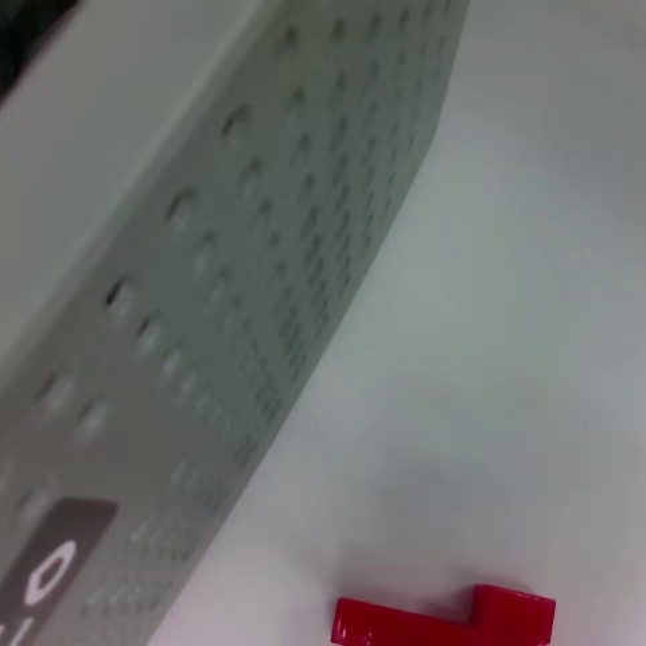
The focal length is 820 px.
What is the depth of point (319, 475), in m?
0.20
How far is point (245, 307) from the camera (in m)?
0.11
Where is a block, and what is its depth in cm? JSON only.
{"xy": [444, 623], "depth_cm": 17.8}
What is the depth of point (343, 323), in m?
0.21
